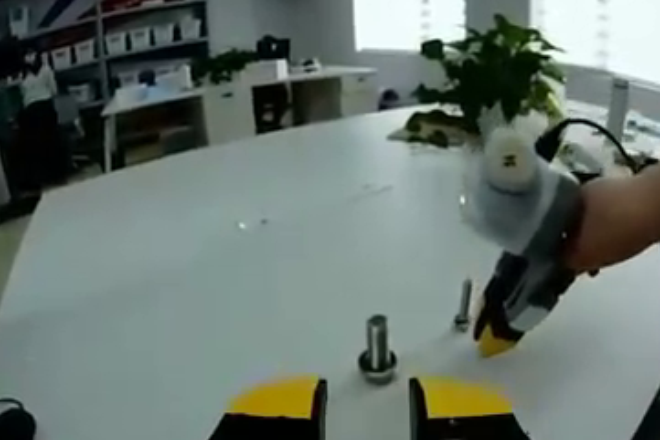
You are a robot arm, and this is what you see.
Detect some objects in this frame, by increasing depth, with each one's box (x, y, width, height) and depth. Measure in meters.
silver metal bolt: [358, 314, 39, 69], 0.324 m
green potted plant: [406, 15, 159, 131], 0.942 m
white cabinet: [201, 84, 55, 62], 2.921 m
green potted plant: [192, 47, 64, 37], 3.198 m
white cabinet: [340, 75, 37, 42], 3.371 m
white desk: [101, 66, 276, 107], 3.585 m
gray mesh chair: [55, 95, 47, 75], 3.969 m

